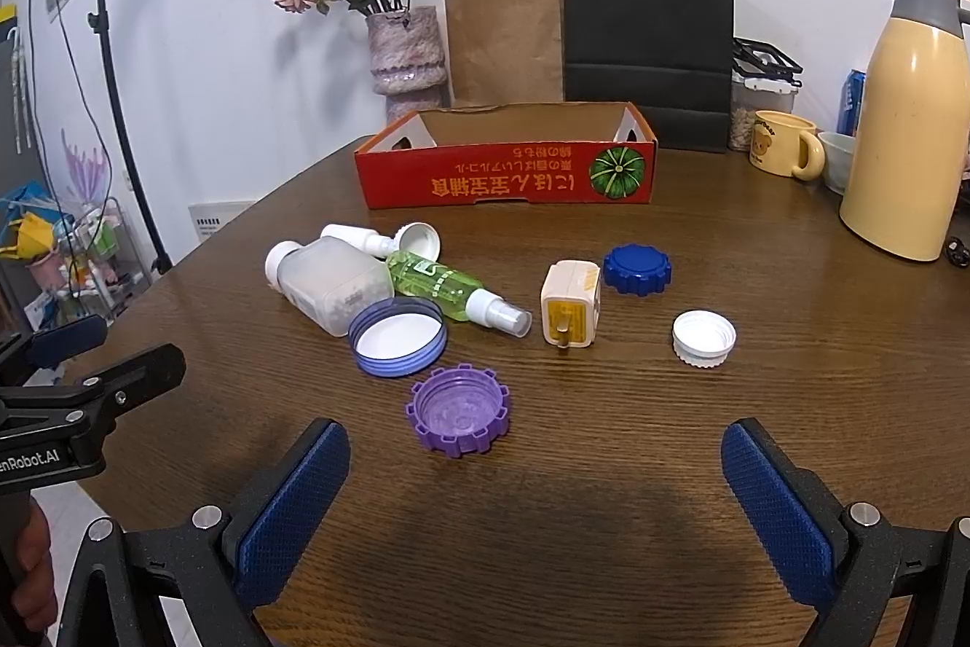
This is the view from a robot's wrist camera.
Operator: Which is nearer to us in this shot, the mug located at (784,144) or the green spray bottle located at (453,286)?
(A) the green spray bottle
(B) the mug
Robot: (A)
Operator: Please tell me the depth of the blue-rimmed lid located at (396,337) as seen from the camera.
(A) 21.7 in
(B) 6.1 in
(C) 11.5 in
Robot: (C)
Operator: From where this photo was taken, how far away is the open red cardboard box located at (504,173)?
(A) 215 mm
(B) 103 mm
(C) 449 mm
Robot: (C)
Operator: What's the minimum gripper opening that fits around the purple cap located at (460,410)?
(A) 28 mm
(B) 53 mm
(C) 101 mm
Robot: (B)
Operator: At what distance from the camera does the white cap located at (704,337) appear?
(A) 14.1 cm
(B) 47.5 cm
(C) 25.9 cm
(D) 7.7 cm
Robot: (C)
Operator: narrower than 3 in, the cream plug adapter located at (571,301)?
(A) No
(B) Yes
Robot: (B)
